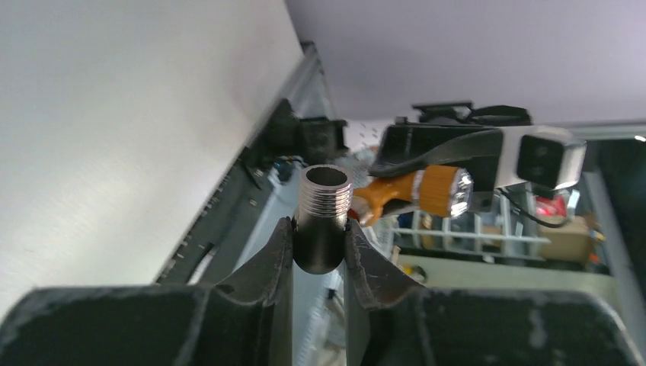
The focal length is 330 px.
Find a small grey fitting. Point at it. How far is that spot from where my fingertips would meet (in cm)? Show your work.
Where the fingertips would meet: pixel (321, 223), depth ~ 14.9 cm
Small grey fitting: pixel (326, 179), depth ~ 12.8 cm
Ahead = object depth - fingertip depth = 12.8 - 14.9 = -2.1 cm
Right of the fingertips ~ 0.2 cm
Down from the fingertips ~ -2.0 cm
Total distance = sqrt(ahead**2 + right**2 + down**2) = sqrt((-2.1)**2 + 0.2**2 + (-2.0)**2) = 2.9 cm
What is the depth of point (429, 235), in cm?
430.5
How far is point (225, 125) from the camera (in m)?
0.524
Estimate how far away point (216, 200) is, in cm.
50.5
